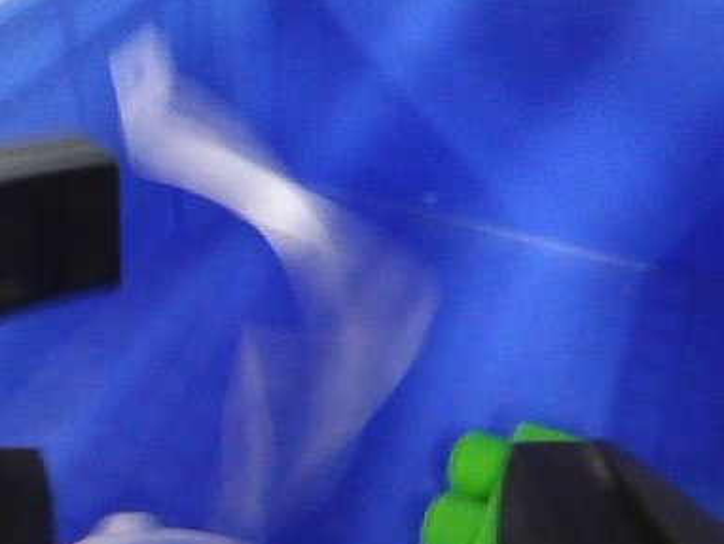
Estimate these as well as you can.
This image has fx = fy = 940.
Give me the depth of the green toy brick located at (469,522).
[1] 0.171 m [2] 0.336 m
[2]
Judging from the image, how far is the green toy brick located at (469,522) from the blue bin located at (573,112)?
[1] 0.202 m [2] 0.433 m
[1]
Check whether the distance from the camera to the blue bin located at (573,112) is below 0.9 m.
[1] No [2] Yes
[2]
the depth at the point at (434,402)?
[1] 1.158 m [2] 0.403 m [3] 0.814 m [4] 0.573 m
[2]
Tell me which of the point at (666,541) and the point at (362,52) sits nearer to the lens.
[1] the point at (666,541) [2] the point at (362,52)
[1]
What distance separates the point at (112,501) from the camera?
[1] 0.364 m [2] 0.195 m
[1]
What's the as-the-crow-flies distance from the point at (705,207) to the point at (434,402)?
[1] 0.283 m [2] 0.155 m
[2]
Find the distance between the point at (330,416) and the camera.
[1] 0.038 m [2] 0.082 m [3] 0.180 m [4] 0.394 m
[4]
